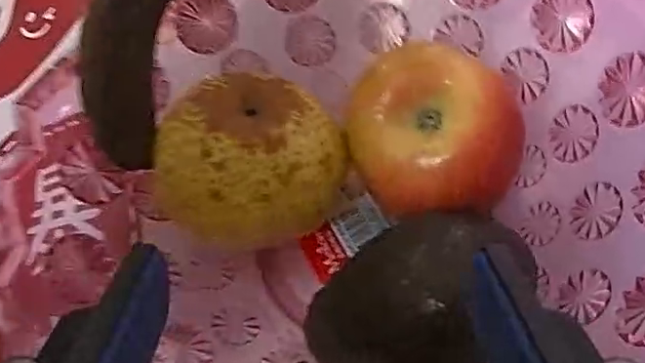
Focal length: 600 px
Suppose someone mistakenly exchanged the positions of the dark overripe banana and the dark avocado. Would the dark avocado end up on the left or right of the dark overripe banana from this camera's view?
left
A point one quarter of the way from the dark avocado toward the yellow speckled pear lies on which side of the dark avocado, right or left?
left
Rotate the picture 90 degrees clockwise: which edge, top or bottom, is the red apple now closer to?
bottom
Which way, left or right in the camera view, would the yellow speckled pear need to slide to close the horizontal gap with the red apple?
right
